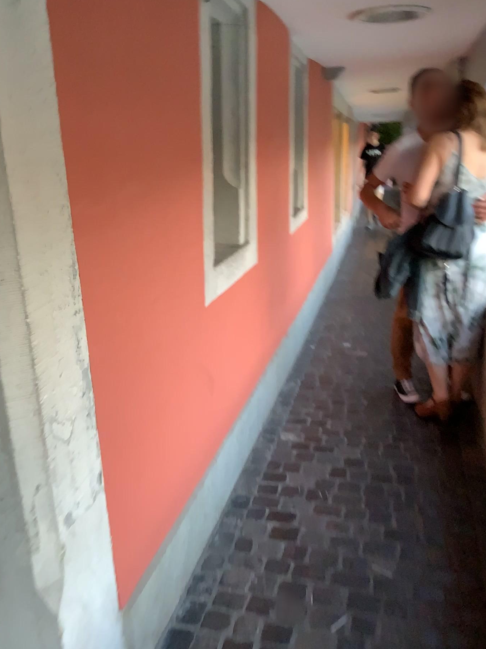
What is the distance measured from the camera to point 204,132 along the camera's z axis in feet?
6.68

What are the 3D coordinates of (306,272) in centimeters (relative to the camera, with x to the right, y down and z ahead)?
(51, -42, 459)

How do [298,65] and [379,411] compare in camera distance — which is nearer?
[379,411]

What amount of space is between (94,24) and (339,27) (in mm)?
2341

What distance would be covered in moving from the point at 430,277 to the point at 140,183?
185cm

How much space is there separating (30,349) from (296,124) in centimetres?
336

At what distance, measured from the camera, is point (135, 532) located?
154 cm

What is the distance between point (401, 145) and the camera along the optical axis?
9.59 feet

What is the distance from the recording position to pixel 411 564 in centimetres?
197

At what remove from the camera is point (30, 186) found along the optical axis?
1058 millimetres

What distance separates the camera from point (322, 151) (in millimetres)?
4926

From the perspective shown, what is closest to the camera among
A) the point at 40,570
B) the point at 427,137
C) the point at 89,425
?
the point at 40,570

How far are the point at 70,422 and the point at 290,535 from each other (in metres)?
1.21

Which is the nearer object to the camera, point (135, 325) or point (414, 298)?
point (135, 325)

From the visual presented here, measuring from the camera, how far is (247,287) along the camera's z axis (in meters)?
2.79

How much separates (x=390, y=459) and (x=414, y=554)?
658 mm

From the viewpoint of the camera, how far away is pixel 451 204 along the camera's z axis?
272 cm

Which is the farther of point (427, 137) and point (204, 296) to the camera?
point (427, 137)

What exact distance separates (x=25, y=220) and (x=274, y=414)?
2296 millimetres

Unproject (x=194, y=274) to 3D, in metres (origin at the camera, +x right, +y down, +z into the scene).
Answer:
(-0.17, -0.17, 1.96)

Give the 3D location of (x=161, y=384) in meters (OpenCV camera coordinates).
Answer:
(-0.24, 0.18, 1.70)

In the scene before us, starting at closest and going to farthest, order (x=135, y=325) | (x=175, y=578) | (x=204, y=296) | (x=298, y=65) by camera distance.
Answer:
(x=135, y=325) → (x=175, y=578) → (x=204, y=296) → (x=298, y=65)

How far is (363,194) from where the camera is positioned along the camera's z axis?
3.12 m
